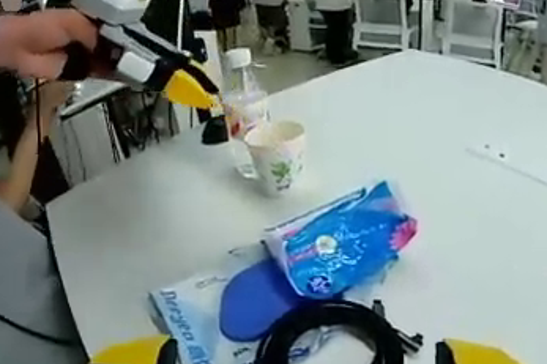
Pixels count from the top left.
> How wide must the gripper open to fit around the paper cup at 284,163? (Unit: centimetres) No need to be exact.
6
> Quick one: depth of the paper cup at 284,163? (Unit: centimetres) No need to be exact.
39
